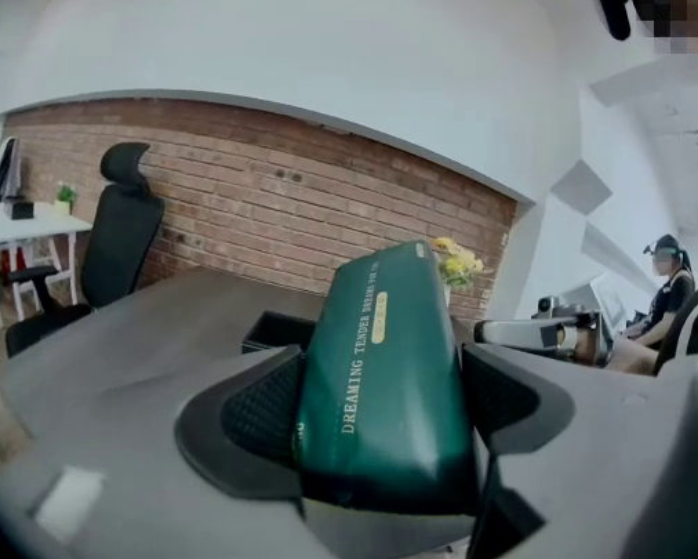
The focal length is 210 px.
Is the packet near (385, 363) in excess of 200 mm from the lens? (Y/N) N
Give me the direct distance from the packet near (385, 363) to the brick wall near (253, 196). About 843 mm
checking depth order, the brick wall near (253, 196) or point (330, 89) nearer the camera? Point (330, 89)
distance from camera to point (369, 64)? About 506 mm
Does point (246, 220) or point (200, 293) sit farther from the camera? Point (246, 220)
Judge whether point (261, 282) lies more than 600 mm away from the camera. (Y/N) Y
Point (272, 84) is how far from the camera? About 518 mm
